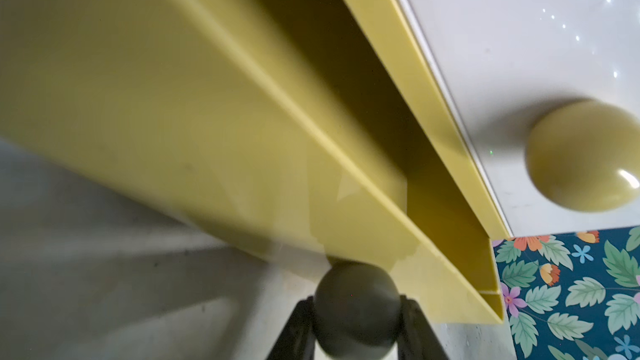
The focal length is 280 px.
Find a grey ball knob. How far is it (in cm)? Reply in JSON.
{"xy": [358, 301], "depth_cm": 8.1}
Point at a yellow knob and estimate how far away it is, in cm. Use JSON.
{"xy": [590, 154], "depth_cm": 7.0}
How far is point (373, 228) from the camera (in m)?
0.07
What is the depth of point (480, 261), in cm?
16.2
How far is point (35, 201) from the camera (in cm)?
6.3
